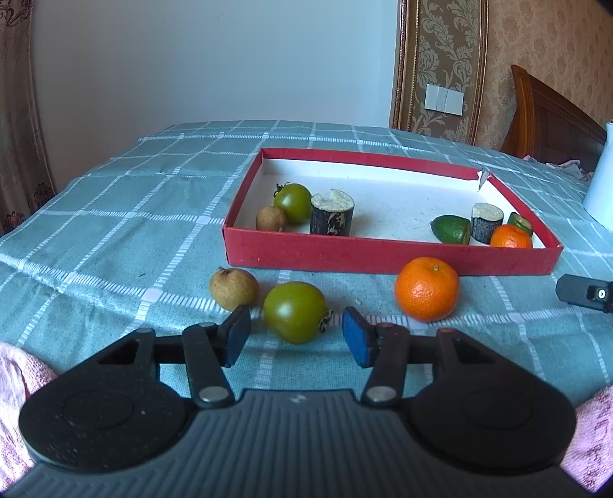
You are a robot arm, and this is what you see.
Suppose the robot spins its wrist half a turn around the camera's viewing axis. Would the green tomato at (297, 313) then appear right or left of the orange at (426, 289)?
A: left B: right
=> B: right
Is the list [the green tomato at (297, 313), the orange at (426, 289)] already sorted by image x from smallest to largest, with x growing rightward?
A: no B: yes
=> B: yes
